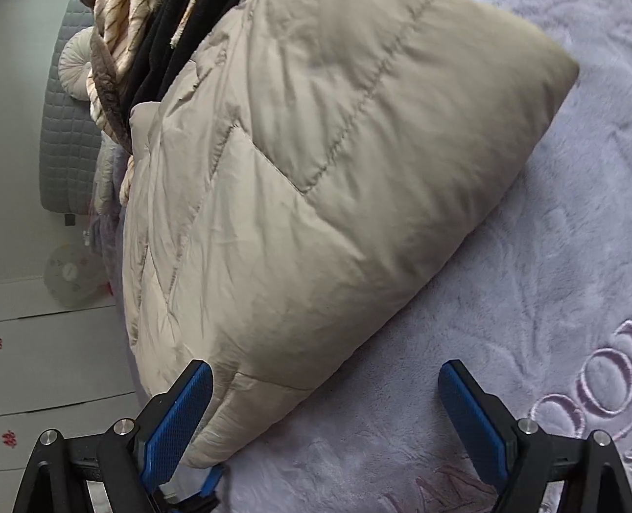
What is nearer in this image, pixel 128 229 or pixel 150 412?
pixel 150 412

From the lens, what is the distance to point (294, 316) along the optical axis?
0.325 feet

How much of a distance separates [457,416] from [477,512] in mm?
77

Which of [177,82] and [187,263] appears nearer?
[187,263]

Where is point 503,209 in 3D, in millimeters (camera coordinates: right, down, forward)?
(72, -20, 101)

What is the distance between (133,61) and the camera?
0.980 ft

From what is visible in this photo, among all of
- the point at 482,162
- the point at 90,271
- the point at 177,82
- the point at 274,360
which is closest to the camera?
the point at 482,162

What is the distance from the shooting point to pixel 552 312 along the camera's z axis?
0.086 m

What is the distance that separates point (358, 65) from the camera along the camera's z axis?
7.7 cm

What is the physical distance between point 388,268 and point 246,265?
5.0 centimetres

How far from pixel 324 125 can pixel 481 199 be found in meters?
0.050

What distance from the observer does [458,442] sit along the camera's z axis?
0.363 feet

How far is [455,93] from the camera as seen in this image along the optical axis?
62mm

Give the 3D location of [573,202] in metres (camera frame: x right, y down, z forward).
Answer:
(0.093, -0.023, 0.079)

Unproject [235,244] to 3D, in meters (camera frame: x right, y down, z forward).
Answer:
(-0.029, -0.005, 0.109)

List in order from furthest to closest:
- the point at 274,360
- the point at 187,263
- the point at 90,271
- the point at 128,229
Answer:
1. the point at 90,271
2. the point at 128,229
3. the point at 187,263
4. the point at 274,360

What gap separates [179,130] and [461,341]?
17.0cm

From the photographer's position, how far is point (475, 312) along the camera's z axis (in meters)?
0.110

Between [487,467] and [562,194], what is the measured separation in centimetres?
9.6

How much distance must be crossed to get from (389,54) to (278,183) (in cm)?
5.4

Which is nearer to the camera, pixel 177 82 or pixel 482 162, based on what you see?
pixel 482 162

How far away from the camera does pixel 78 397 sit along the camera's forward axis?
149.3 centimetres

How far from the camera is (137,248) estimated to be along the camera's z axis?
21.2cm
